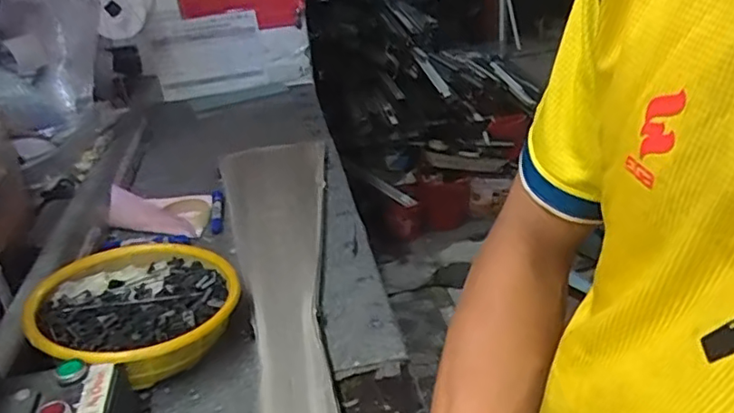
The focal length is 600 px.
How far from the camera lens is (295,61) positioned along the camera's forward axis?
5.644ft

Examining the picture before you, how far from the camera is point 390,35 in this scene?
259.9cm

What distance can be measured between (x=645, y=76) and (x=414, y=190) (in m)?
2.523

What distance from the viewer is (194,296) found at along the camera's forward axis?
72.5cm

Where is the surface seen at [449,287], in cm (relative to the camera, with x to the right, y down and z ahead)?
(33.7, 32.9, 242.1)

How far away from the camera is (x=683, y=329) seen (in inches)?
9.06

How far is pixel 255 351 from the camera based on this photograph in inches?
28.60

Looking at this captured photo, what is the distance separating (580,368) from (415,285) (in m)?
2.219

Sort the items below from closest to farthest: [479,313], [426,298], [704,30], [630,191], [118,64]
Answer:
[704,30] < [630,191] < [479,313] < [118,64] < [426,298]

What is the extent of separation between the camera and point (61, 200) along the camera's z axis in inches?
39.67

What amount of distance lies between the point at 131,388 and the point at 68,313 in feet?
0.357

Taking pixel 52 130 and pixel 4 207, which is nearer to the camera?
pixel 4 207

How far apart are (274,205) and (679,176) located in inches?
33.55

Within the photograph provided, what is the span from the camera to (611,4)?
288mm

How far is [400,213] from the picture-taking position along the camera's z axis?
2717 millimetres

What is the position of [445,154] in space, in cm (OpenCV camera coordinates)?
(35.3, -23.5, 268.8)

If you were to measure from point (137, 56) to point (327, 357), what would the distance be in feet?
3.980

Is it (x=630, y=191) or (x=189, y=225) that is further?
(x=189, y=225)

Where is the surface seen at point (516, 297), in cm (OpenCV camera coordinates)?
(9.9, 6.0, 39.3)

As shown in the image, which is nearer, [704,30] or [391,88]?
[704,30]

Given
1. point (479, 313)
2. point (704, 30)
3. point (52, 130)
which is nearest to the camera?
point (704, 30)

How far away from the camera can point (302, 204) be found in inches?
40.74

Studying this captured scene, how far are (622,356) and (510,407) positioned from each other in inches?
4.72
